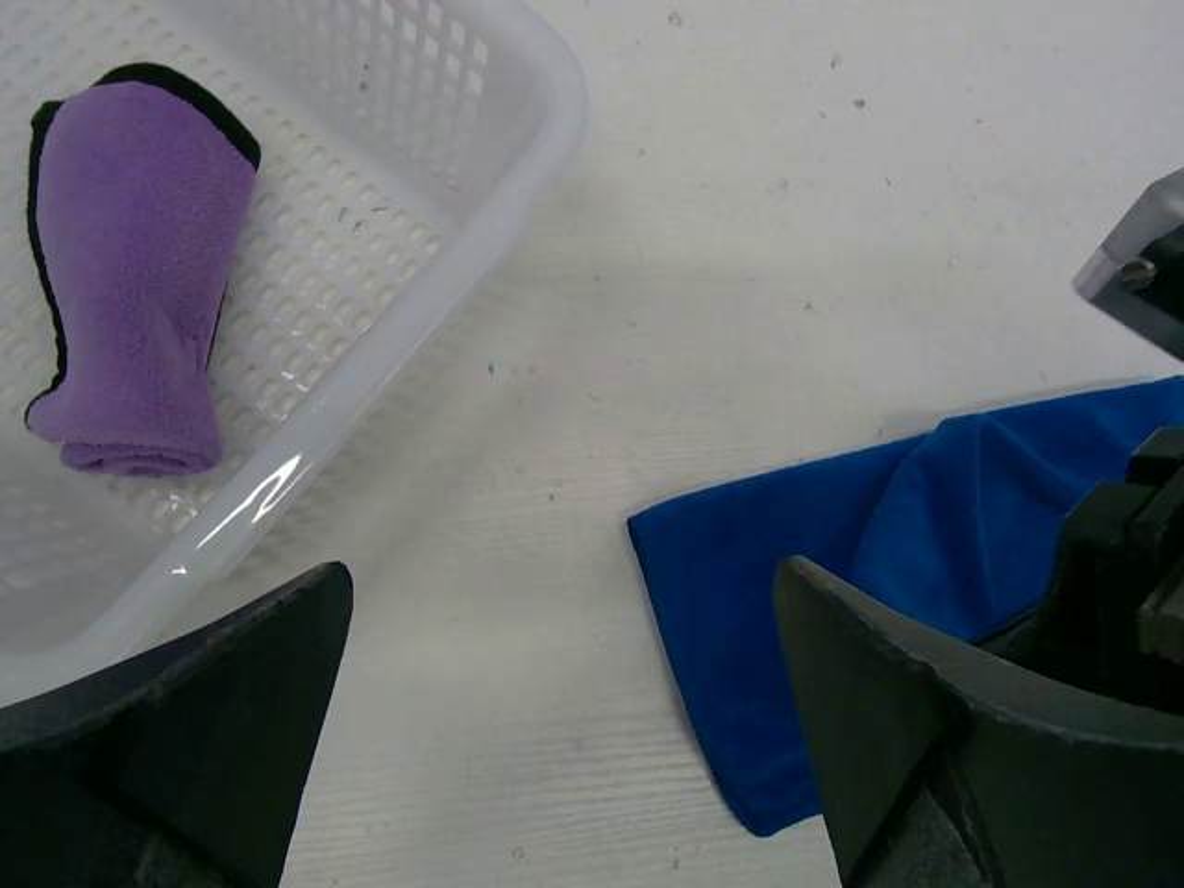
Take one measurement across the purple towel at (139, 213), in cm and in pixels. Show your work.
Actual size ≈ 14.8 cm
Edges: (116, 474), (153, 65)
Size in the image = sqrt((153 - 116)^2 + (474 - 65)^2) = 411 px
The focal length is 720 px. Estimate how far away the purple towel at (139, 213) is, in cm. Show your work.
Distance from the camera = focal length * actual size / size in the image = 720 * 14.8 / 411 = 25.9 cm
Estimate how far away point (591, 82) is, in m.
0.359
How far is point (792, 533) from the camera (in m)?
0.323
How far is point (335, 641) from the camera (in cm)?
13.7
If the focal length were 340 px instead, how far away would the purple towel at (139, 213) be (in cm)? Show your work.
Distance from the camera = focal length * actual size / size in the image = 340 * 14.8 / 411 = 12.2 cm
